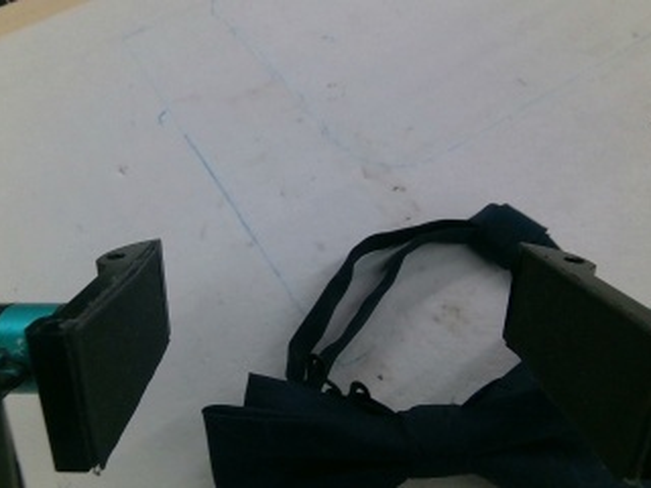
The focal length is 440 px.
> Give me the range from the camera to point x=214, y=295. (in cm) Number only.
16.2
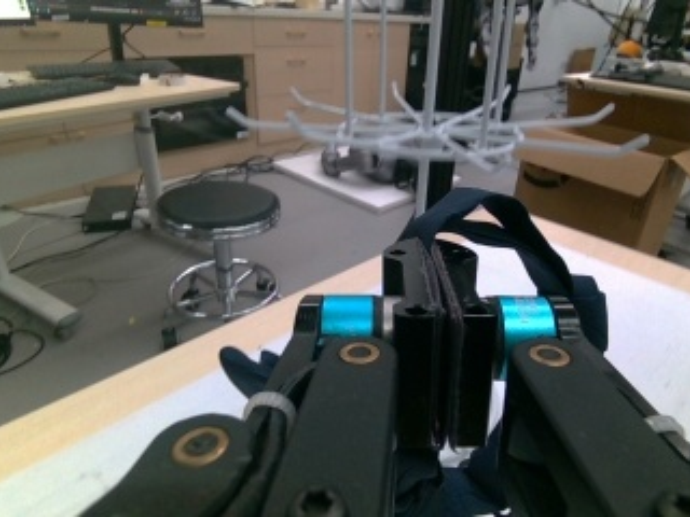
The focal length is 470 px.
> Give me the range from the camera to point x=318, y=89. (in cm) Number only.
307.4
